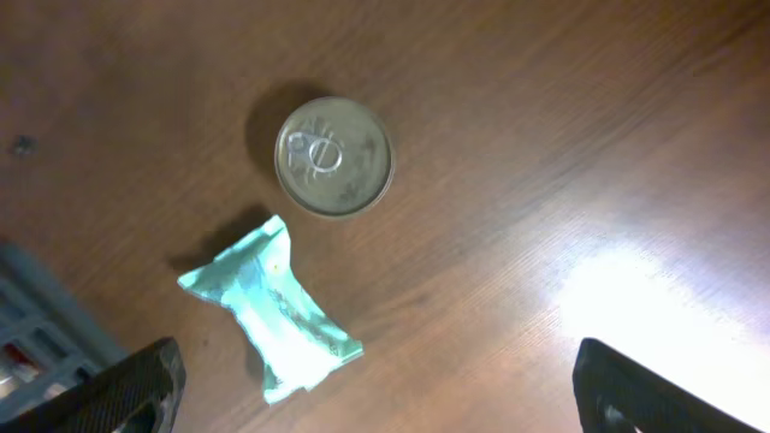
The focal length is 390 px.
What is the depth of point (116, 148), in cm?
27.8
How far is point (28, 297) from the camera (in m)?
0.292
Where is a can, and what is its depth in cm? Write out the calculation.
Pixel: (335, 156)
Edge pixels: (335, 98), (335, 217)
Size in the image = 217 - 98 = 119 px
Actual size ~ 7.7 cm
Distance from the camera = focal length * actual size / size in the image = 390 * 7.7 / 119 = 25.2 cm
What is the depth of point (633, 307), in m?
0.311
